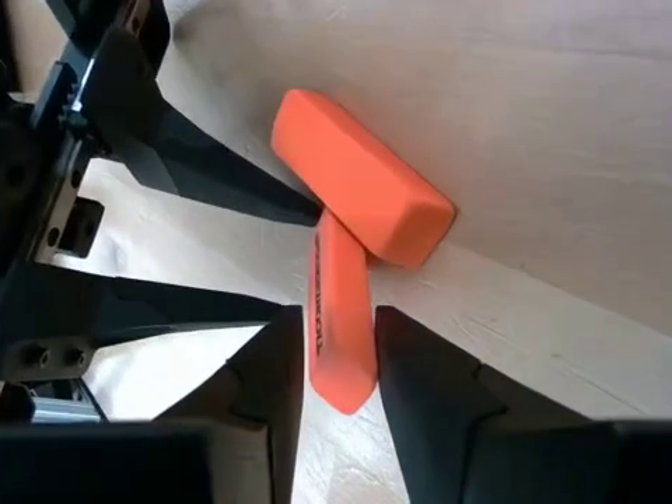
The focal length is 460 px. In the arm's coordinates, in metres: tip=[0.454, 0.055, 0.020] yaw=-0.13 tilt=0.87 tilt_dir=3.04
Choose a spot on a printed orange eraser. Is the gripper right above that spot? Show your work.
Printed orange eraser: pixel (332, 329)
Where the gripper would land: (345, 328)
Offset right in the image: about 0.001 m
Offset up in the image: about 0.002 m
Image right, in the arm's axes = (cos(yaw), sin(yaw)) = (cos(-0.13), sin(-0.13)) = (0.992, -0.130)
Image up, in the arm's axes = (-sin(yaw), cos(yaw)) = (0.130, 0.992)
Move = offset right * image right + offset up * image up = 0.001 * (0.992, -0.130) + 0.002 * (0.130, 0.992) = (0.001, 0.002) m
Target = tip + move = (0.454, 0.055) + (0.001, 0.002) = (0.455, 0.057) m
Length of the move = sqrt(0.001^2 + 0.002^2) = 0.002 m
Lined up (within 0.02 m)? 0.002 < 0.02, so yes
